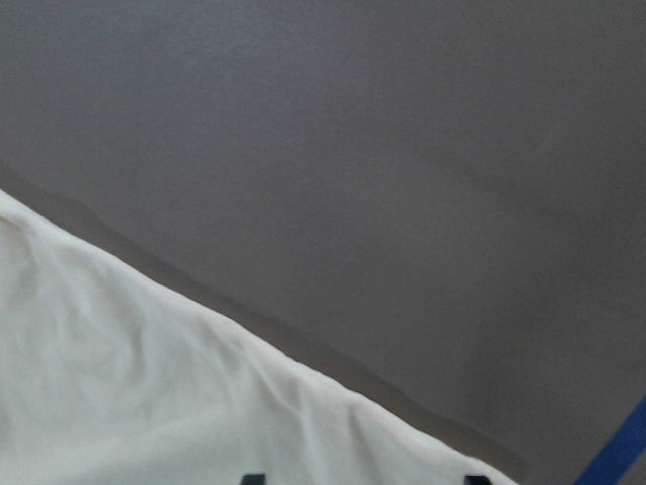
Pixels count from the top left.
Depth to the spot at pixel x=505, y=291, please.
Around 16.5 centimetres.
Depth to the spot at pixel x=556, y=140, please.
Around 16.3 centimetres.
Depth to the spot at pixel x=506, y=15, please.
Around 16.8 centimetres.
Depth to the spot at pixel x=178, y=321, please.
Around 18.6 centimetres.
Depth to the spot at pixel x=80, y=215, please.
Around 20.0 centimetres.
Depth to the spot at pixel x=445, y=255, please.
Around 17.0 centimetres.
